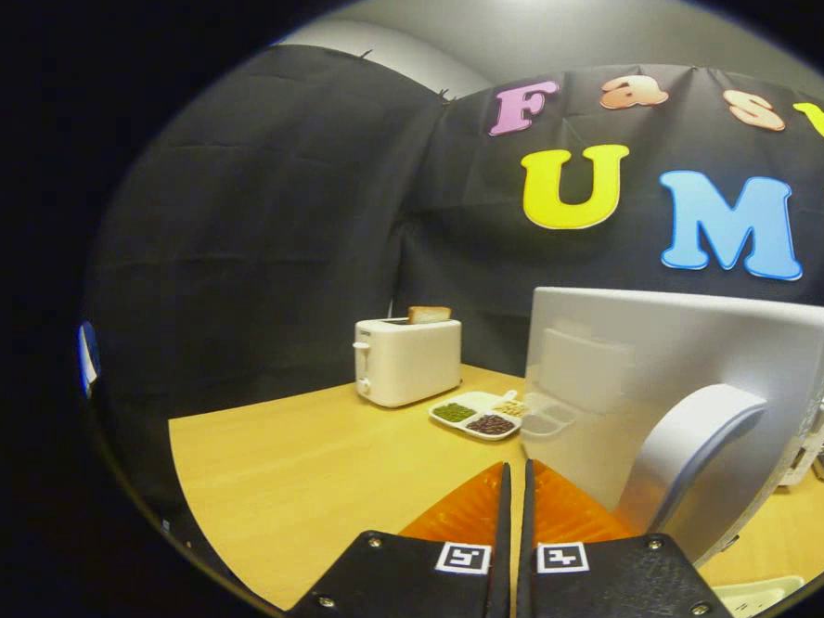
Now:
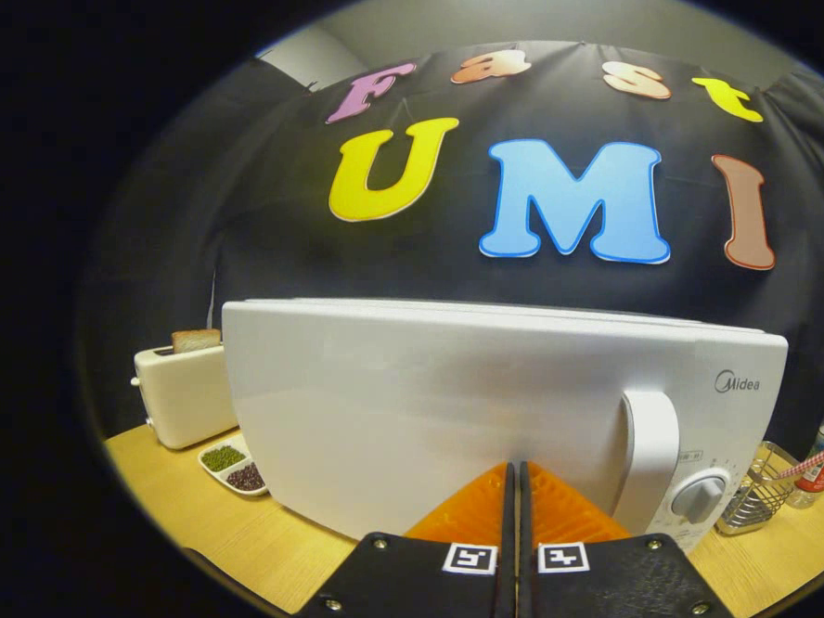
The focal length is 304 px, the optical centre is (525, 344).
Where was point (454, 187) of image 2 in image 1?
[632, 207]
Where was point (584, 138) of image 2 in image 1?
[730, 171]
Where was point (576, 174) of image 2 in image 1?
[731, 204]
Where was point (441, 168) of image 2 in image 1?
[623, 190]
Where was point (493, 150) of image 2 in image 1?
[663, 178]
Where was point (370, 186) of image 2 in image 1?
[563, 199]
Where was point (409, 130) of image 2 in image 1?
[585, 153]
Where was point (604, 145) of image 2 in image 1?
[748, 179]
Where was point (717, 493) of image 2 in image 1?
out of view
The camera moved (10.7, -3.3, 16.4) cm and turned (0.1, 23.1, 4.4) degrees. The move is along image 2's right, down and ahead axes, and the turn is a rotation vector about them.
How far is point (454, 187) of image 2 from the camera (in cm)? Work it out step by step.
Match in image 1: (632, 207)
Lens distortion: too large to triangulate
Depth ≈ 47.8 cm
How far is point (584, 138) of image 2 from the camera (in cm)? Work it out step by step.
Match in image 1: (730, 171)
Lens distortion: too large to triangulate
Depth ≈ 45.1 cm
